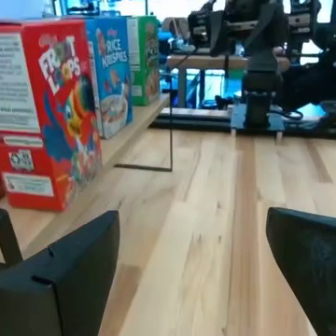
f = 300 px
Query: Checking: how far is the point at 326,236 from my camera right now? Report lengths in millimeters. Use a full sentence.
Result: The point at 326,236 lies at roughly 74 millimeters from the camera.
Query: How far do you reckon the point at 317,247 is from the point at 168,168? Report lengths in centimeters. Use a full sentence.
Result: Going straight from the point at 317,247 to the point at 168,168 covers 51.7 centimeters.
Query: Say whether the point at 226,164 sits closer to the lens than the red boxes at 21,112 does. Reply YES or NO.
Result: NO
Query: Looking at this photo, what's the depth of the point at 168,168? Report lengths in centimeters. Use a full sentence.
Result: The distance between the lens and the point at 168,168 is 59.1 centimeters.
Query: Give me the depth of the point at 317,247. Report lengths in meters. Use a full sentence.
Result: Relative to the camera, the point at 317,247 sits at a depth of 0.075 meters.
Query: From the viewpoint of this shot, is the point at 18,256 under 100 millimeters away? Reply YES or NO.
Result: NO
